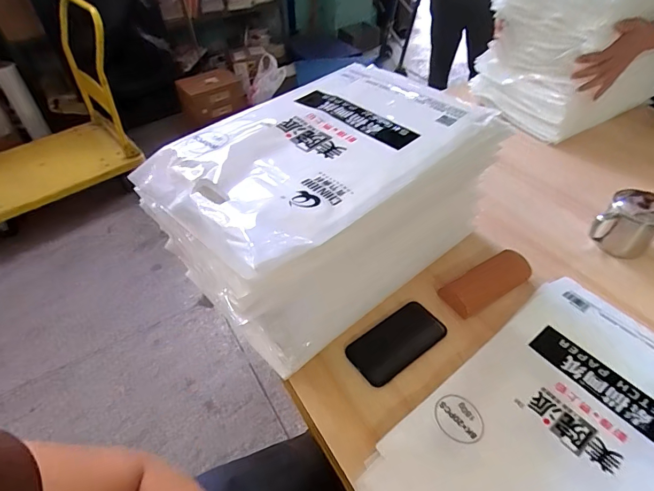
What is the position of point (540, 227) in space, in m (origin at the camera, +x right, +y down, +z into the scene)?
(0.404, -0.035, 0.765)

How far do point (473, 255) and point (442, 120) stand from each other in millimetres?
263

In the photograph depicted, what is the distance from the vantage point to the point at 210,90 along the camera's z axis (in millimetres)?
2498

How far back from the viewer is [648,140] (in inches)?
38.15

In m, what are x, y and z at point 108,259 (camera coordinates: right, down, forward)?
(-1.001, 0.065, 1.859)

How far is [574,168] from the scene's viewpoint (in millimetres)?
908

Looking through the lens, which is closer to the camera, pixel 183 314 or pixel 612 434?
pixel 612 434

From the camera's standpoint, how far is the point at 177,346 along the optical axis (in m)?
1.49

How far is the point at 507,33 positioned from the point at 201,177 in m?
0.89

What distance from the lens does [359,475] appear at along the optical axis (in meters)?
0.48

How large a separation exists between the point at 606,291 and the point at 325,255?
54.7cm

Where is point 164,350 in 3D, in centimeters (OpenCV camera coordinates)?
(-59.6, 38.3, 148.6)

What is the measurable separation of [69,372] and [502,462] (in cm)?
148.0

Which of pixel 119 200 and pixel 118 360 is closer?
pixel 118 360

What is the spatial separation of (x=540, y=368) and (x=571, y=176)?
1.675ft

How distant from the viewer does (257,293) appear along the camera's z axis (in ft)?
1.39

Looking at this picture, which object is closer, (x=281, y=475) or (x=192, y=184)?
(x=192, y=184)

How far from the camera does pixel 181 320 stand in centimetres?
157.5

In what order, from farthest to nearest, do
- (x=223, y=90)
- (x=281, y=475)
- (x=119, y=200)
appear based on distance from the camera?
(x=223, y=90) → (x=119, y=200) → (x=281, y=475)

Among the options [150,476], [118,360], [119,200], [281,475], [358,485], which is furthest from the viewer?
[119,200]

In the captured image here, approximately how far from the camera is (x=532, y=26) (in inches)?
36.50

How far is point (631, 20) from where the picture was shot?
2.743 feet

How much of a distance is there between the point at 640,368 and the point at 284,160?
1.837ft
